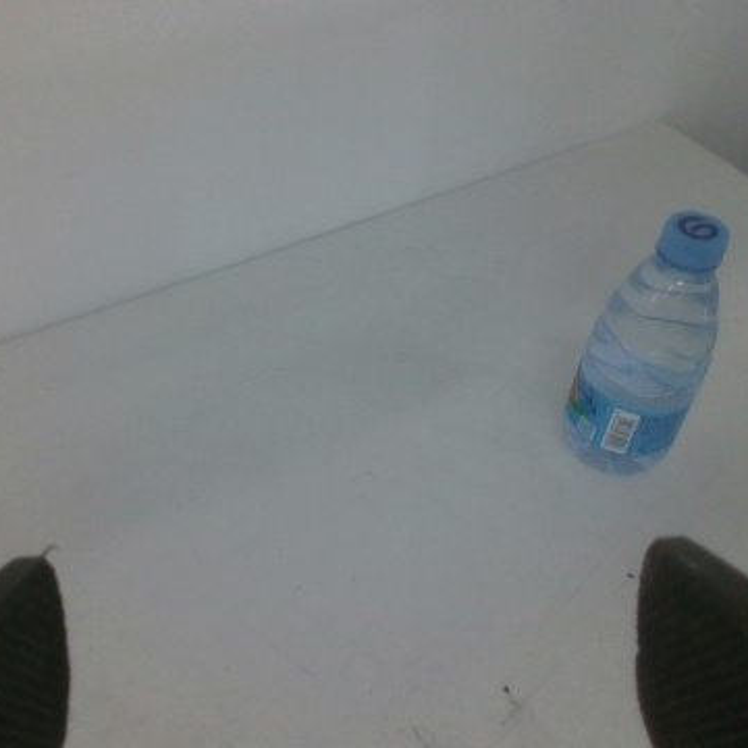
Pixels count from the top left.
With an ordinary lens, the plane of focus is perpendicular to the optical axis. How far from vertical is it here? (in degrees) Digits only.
46
